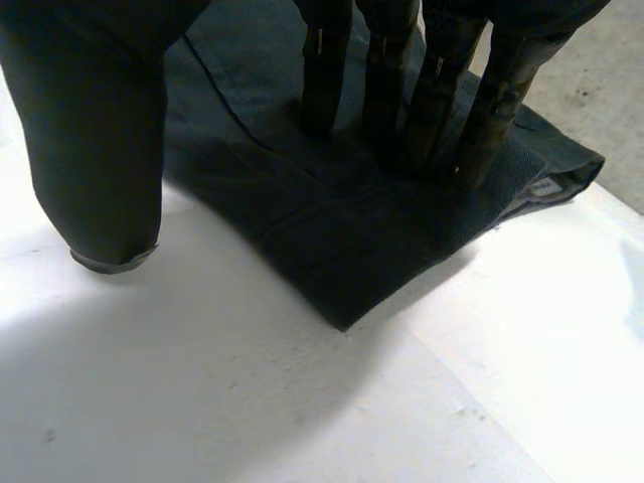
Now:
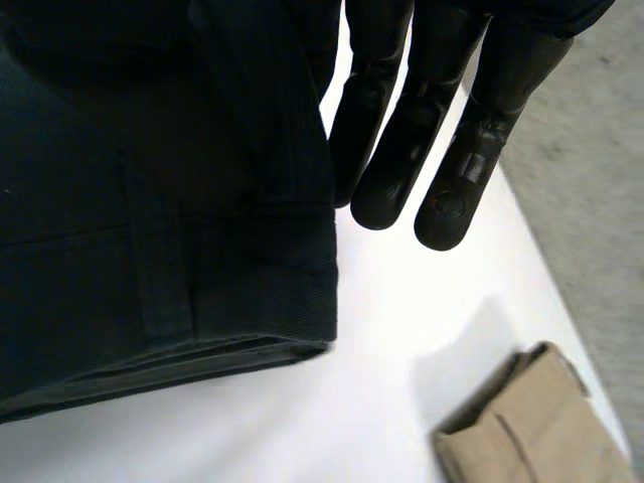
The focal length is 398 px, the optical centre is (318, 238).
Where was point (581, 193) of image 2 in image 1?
[633, 122]
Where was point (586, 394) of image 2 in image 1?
out of view
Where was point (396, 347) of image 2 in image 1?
[592, 307]
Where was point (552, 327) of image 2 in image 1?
out of view
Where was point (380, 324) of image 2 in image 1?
[559, 285]
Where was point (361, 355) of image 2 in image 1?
[570, 323]
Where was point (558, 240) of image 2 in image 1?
[633, 179]
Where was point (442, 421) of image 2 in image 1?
out of view
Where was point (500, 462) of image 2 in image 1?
out of view
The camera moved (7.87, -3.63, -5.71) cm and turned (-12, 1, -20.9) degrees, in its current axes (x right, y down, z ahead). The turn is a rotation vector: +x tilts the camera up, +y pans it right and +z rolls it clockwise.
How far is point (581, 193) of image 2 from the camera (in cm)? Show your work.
Same point in image 1: (633, 122)
Lens distortion: small
Corrected for the turn = (633, 122) rotated by (12, -1, 20.9) degrees = (675, 158)
Shift in x = 675 - 581 = 94 px
Pixels from centre = 675 - 318 = 357 px
Depth = (focal length · move right - pixels from centre · move ahead) / shift = (398 · 7.87 - 357 · (-5.71)) / 94 = (3132.26 - (-2038.47)) / 94 = 5170.73 / 94 = 55.0 cm
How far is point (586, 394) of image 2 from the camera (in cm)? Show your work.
Same point in image 1: out of view, so can't triangulate
Depth ≈ 35.0 cm
